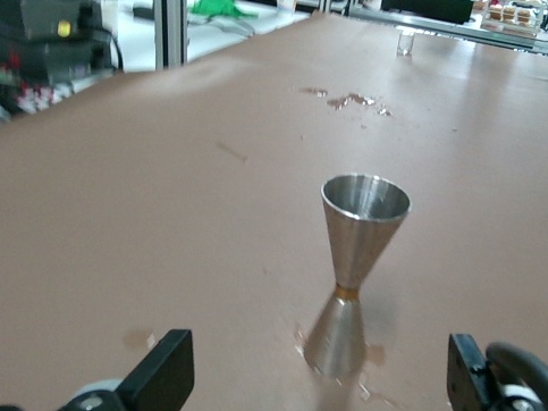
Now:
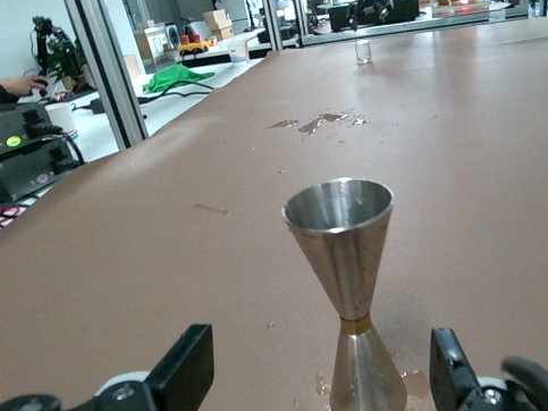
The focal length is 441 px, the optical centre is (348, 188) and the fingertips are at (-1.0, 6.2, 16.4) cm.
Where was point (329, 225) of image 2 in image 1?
[352, 209]
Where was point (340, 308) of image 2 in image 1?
[339, 275]
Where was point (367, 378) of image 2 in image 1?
[342, 338]
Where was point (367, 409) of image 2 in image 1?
[333, 361]
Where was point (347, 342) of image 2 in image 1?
[335, 304]
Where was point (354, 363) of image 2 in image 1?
[335, 323]
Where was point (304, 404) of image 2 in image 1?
[281, 342]
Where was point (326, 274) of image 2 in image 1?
[339, 247]
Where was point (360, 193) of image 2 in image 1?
[385, 192]
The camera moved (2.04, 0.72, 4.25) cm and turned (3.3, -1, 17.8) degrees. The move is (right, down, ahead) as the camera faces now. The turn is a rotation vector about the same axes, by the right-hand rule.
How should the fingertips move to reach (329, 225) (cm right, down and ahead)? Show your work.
Same point in image 1: (352, 209)
Lens distortion: small
With the camera's turn undone = (352, 209) rotated by (-3.3, 1, -17.8) degrees = (370, 231)
Parallax in x = 370 - 329 = 41 px
Pixels from centre = 370 - 348 = 22 px
Depth = (focal length · move right - pixels from centre · move ahead) / parallax = (441 · 2.04 - 22 · 4.25) / 41 = (899.64 - 93.5) / 41 = 806.14 / 41 = 19.7 cm
Right of the camera = (x - centre x) · depth / focal length = (329 - 348) · 19.7 / 441 = -0.8 cm
Down from the camera = (y - centre y) · depth / focal length = (225 - 188) · 19.7 / 441 = 1.7 cm
Offset = (right, down, depth) - fingertips = (-0.8, 1.7, 19.7) - (-1.0, 6.2, 16.4) = (0.2, -4.5, 3.3) cm
Between the fingers? no
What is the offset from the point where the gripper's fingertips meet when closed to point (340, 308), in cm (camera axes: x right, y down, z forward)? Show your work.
Same point in image 1: (339, 275)
Lens distortion: small
With the camera's turn undone = (339, 275) rotated by (-3.3, 1, -17.8) degrees = (378, 299)
Parallax in x = 378 - 340 = 38 px
Pixels from centre = 378 - 348 = 30 px
Depth = (focal length · move right - pixels from centre · move ahead) / parallax = (441 · 2.04 - 30 · 4.25) / 38 = (899.64 - 127.5) / 38 = 772.14 / 38 = 20.3 cm
Right of the camera = (x - centre x) · depth / focal length = (340 - 348) · 20.3 / 441 = -0.4 cm
Down from the camera = (y - centre y) · depth / focal length = (308 - 188) · 20.3 / 441 = 5.5 cm
Offset = (right, down, depth) - fingertips = (-0.4, 5.5, 20.3) - (-1.0, 6.2, 16.4) = (0.6, -0.7, 3.9) cm
Between the fingers? no
